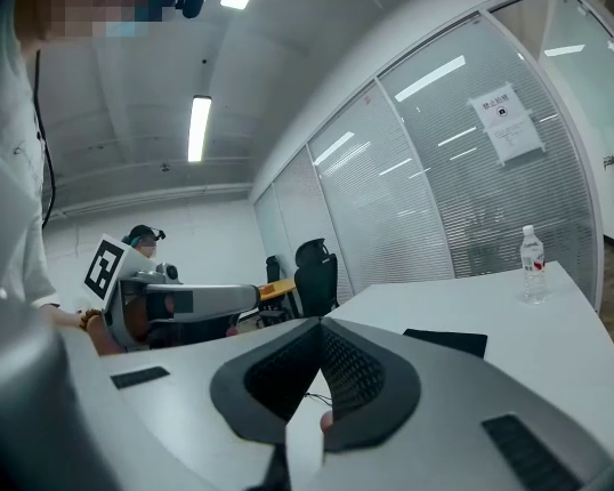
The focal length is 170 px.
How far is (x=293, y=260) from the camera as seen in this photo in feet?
9.252

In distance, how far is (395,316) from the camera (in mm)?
592

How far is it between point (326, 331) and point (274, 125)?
122.00 inches

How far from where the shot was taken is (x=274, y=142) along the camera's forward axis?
2.505 m

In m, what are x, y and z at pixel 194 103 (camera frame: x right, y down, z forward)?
(-1.209, -1.446, 1.310)

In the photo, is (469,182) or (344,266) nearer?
(469,182)

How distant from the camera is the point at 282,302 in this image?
2.957 metres

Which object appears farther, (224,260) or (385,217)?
(224,260)

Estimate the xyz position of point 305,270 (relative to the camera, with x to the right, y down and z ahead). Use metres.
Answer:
(-0.012, 0.158, 1.106)

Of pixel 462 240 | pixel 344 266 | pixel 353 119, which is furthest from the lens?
pixel 344 266

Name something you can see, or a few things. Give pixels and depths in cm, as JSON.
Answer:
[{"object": "bag", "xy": [445, 341], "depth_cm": 34.1}]

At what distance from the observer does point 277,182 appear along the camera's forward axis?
2685mm

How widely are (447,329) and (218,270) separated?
360.7 cm

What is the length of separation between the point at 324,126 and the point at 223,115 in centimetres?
178.7

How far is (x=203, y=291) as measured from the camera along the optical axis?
13.7 cm

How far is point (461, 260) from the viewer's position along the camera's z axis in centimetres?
97.2

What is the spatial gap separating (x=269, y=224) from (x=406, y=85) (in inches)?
113.84

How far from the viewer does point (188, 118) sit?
2.098m
